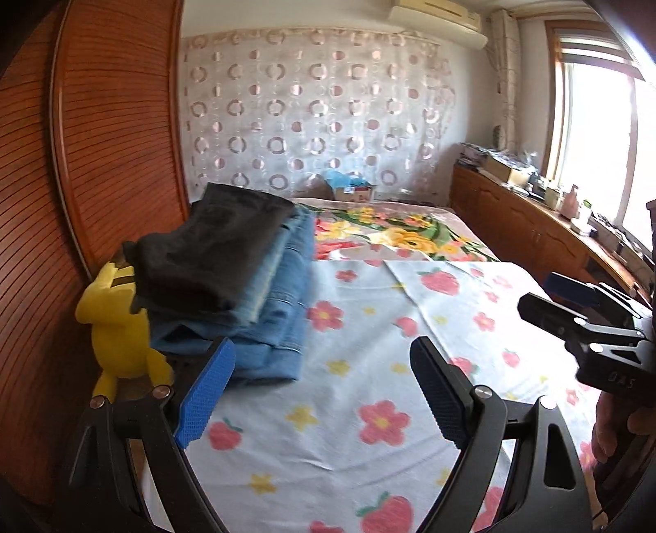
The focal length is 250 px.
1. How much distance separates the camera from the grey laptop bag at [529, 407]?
I can't answer that: there isn't a grey laptop bag in the photo.
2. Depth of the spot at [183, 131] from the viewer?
1.543 m
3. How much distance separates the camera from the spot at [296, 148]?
1.756 m
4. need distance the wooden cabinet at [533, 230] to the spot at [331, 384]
1.657 m
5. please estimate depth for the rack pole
I don't see any rack pole in this image.
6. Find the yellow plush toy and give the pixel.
[119, 324]
